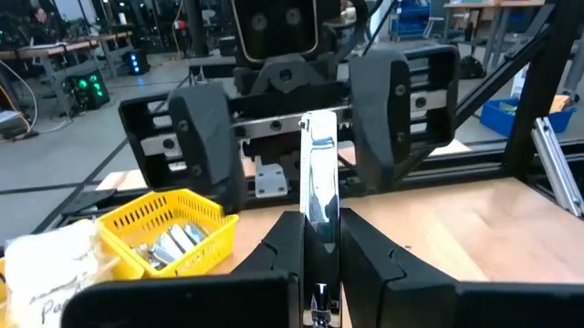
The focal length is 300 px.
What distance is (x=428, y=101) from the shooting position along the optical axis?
0.163 metres

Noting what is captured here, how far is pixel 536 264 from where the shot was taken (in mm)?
338

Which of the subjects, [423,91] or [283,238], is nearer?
[283,238]

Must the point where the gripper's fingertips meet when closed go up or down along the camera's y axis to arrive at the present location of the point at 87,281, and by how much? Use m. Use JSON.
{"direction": "down", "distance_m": 0.095}

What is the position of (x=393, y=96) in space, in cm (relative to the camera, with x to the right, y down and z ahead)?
(4.9, -3.5, 14.6)

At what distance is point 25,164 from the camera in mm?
2645

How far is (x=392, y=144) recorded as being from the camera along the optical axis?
0.156 meters

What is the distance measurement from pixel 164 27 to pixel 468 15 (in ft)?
16.025

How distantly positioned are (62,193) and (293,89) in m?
2.647

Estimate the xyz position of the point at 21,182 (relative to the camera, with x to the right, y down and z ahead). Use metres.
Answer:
(-2.185, 0.126, 2.341)

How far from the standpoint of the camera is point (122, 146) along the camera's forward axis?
2872 mm

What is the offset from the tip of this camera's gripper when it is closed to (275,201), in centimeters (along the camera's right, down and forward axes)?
(-4.0, 3.6, 35.3)

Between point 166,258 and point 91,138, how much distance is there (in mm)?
3424

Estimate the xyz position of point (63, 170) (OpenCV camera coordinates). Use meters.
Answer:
(-1.971, 0.034, 2.496)

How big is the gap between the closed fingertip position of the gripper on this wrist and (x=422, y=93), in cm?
9.9

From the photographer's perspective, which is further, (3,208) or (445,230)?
(3,208)

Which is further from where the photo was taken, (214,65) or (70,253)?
(214,65)

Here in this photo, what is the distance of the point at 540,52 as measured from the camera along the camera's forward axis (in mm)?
409

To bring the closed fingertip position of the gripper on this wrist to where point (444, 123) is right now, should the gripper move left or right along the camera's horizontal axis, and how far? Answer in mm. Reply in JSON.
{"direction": "right", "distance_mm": 78}

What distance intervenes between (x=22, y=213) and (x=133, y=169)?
747 millimetres

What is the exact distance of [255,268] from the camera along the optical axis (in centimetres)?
6.4

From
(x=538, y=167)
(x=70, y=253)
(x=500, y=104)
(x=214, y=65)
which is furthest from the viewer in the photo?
(x=500, y=104)

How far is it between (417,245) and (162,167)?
32.4cm

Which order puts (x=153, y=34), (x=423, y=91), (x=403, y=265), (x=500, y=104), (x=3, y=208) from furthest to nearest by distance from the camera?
(x=153, y=34)
(x=500, y=104)
(x=3, y=208)
(x=423, y=91)
(x=403, y=265)

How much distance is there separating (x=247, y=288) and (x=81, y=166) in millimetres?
3116

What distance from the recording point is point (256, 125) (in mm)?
164

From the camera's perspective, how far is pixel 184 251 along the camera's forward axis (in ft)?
1.231
